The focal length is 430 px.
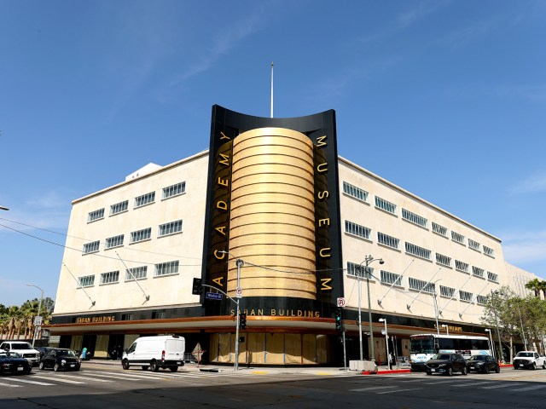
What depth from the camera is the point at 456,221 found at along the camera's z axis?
7800cm

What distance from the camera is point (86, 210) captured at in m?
68.0

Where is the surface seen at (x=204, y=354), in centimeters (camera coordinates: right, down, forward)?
(-761, 1659, 4756)

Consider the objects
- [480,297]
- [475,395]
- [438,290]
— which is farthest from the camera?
[480,297]

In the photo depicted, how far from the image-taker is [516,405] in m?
15.8

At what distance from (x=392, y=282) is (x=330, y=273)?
13384 millimetres

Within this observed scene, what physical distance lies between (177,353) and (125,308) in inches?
894

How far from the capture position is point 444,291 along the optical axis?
68.2m

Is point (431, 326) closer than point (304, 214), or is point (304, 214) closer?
point (304, 214)

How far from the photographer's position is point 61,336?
6575cm

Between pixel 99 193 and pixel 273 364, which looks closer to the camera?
pixel 273 364

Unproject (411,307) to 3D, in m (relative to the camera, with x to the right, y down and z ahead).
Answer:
(19.13, 14.19, 59.25)

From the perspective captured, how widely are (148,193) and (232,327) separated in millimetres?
23347

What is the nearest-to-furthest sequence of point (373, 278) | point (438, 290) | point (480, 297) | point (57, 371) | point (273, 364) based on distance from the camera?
point (57, 371) < point (273, 364) < point (373, 278) < point (438, 290) < point (480, 297)

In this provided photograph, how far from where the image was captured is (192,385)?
72.4 ft

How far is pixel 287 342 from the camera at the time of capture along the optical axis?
43.8 meters

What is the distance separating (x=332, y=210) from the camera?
50.7 metres

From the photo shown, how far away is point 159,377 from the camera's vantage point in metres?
26.8

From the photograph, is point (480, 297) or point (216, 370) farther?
point (480, 297)

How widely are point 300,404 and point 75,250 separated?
6002 centimetres

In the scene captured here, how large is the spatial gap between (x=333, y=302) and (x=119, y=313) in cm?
2708

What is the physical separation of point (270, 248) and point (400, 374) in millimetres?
17174

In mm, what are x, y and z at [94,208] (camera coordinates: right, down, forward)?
(-27760, 596, 66688)
